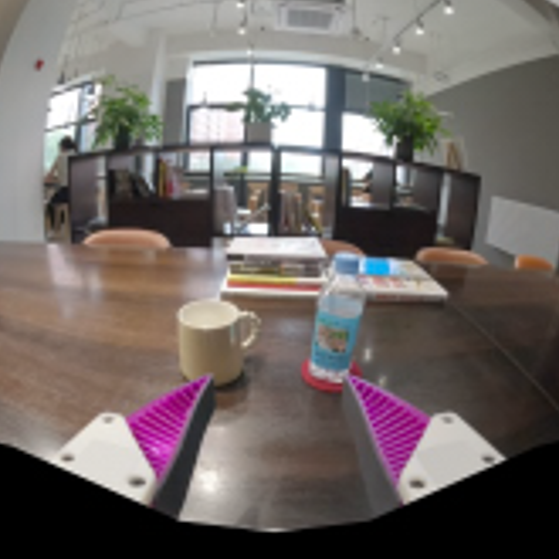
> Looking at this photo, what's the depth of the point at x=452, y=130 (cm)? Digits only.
422.5
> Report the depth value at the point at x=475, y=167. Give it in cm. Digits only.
370.5
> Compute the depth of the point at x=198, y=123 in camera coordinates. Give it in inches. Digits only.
209.6
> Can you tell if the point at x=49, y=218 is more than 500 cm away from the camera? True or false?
False
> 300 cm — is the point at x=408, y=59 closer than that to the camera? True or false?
False
